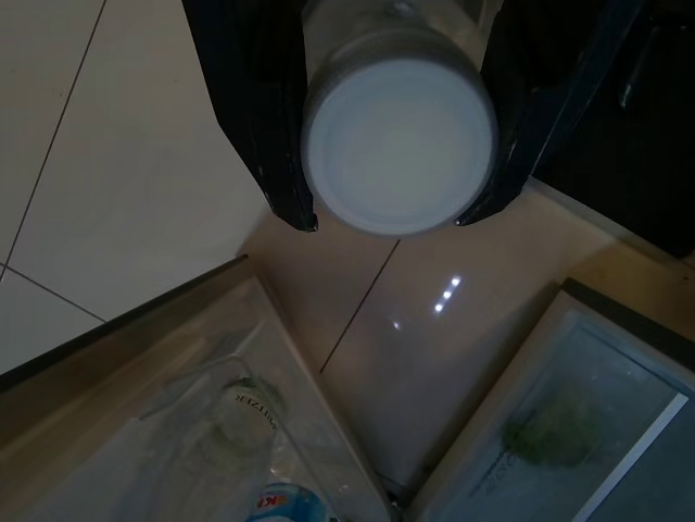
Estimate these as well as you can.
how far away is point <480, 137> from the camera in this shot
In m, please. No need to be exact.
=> 0.07 m or so.
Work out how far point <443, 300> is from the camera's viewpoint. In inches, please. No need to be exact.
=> The camera is 30 in from point <443, 300>.
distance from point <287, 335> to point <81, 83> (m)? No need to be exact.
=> Looks like 0.56 m.
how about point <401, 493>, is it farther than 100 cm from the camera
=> Nope.
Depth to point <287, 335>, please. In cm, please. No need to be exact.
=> 70 cm from the camera.
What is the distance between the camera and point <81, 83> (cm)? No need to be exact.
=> Close to 73 cm.
